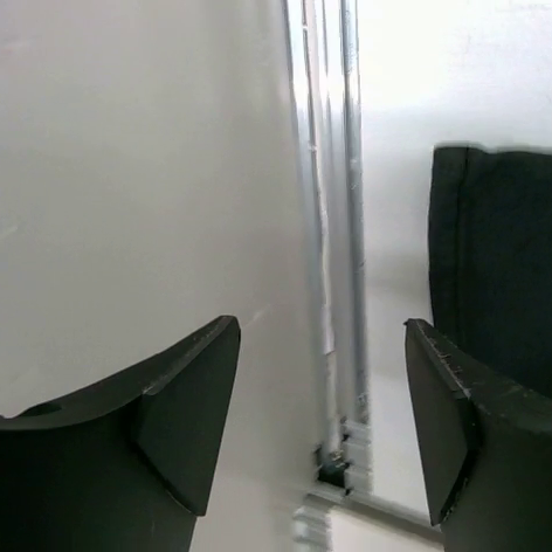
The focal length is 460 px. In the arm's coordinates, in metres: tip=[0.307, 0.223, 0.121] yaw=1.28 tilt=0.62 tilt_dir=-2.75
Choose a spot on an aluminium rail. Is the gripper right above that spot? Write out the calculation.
Aluminium rail: at (333, 225)
Where the gripper would land: (414, 231)
Offset right in the picture: about -0.057 m
Offset up in the picture: about -0.011 m
Picture right, in the arm's axes = (cos(yaw), sin(yaw)) = (cos(1.28), sin(1.28)) = (0.287, 0.958)
Picture up, in the arm's axes = (-sin(yaw), cos(yaw)) = (-0.958, 0.287)
Move = offset right * picture right + offset up * picture up = -0.057 * (0.287, 0.958) + (-0.011) * (-0.958, 0.287) = (-0.006, -0.058) m
Goal = tip + move = (0.307, 0.223) + (-0.006, -0.058) = (0.301, 0.165) m
Length of the move = sqrt((-0.006)^2 + (-0.058)^2) = 0.058 m
Lined up (within 0.02 m)? 0.058 >= 0.02, so no
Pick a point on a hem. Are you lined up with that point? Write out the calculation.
Hem: at (446, 236)
Where the gripper would land: (414, 231)
Offset right in the picture: about 0.018 m
Offset up in the picture: about 0.002 m
Picture right, in the arm's axes = (cos(yaw), sin(yaw)) = (cos(1.28), sin(1.28)) = (0.287, 0.958)
Picture up, in the arm's axes = (-sin(yaw), cos(yaw)) = (-0.958, 0.287)
Move = offset right * picture right + offset up * picture up = 0.018 * (0.287, 0.958) + 0.002 * (-0.958, 0.287) = (0.003, 0.018) m
Goal = tip + move = (0.307, 0.223) + (0.003, 0.018) = (0.310, 0.241) m
Length of the move = sqrt(0.003^2 + 0.018^2) = 0.018 m
Lined up (within 0.02 m)? 0.018 < 0.02, so yes
